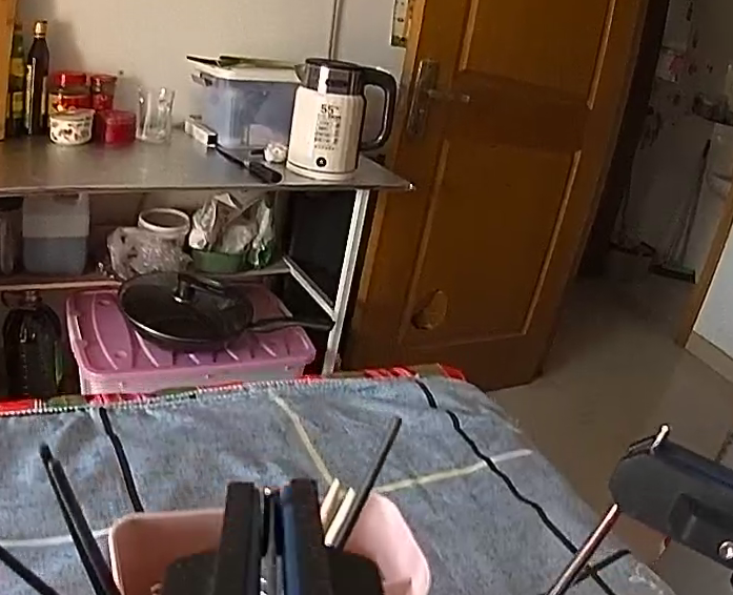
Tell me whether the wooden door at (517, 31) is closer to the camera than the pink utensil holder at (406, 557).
nope
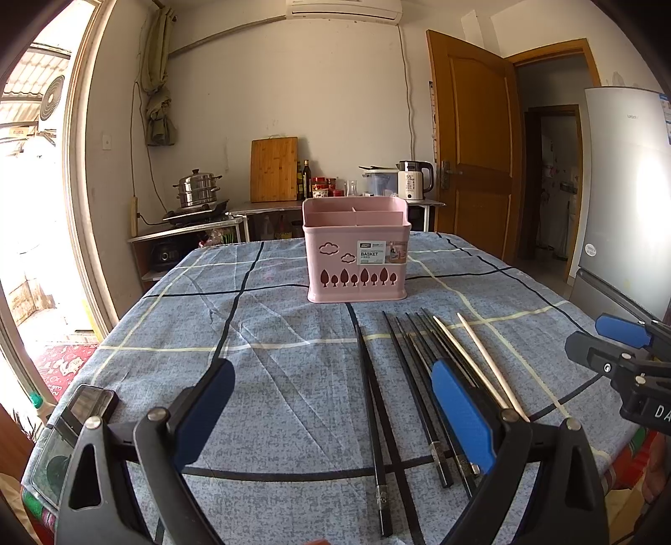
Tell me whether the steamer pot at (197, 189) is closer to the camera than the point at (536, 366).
nope
